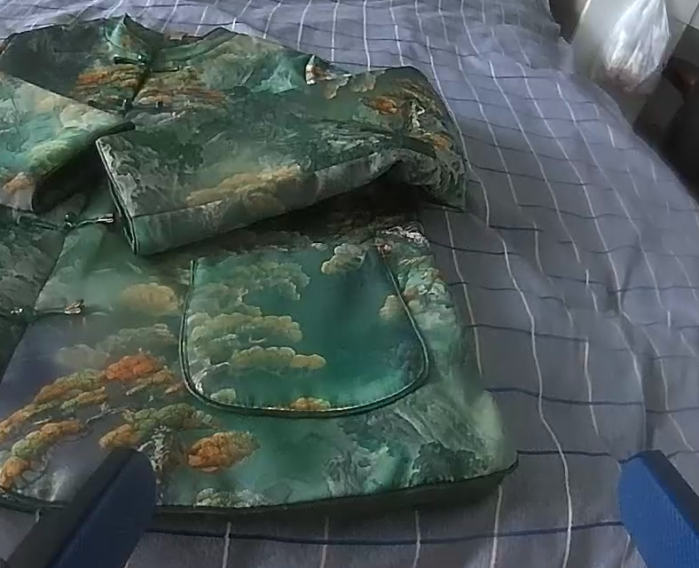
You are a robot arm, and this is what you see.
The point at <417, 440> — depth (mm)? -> around 262 mm
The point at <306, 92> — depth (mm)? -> around 504 mm
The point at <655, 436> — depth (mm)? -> around 372 mm
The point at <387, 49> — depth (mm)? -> around 772 mm
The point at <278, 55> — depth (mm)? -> around 622 mm
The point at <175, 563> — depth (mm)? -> around 241 mm
